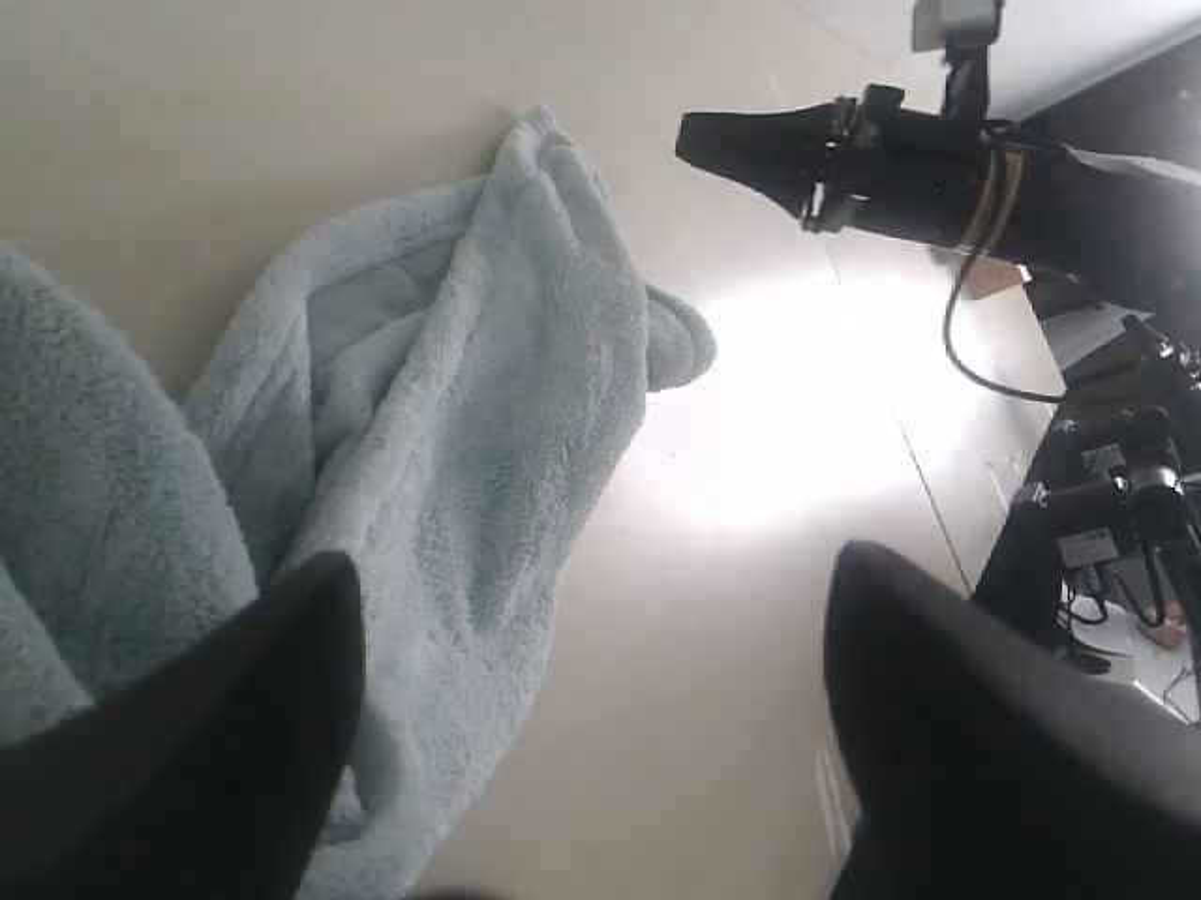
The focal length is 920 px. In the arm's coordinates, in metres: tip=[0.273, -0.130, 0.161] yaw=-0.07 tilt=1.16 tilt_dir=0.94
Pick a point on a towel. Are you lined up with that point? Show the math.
Towel: pixel (419, 398)
Where the gripper would land if it went straight down: (6, 790)
Gap right in the picture ≈ 0.075 m
Gap up in the picture ≈ 0.128 m
Picture right, in the arm's axes = (cos(yaw), sin(yaw)) = (cos(-0.07), sin(-0.07)) = (0.998, -0.070)
Picture up, in the arm's axes = (-sin(yaw), cos(yaw)) = (0.070, 0.998)
Move = gap right * picture right + gap up * picture up = 0.075 * (0.998, -0.070) + 0.128 * (0.070, 0.998) = (0.084, 0.122) m
New position = tip + move = (0.273, -0.130) + (0.084, 0.122) = (0.357, -0.008) m
Length of the move = sqrt(0.084^2 + 0.122^2) = 0.148 m
Lined up (within 0.02 m)? 0.148 >= 0.02, so no
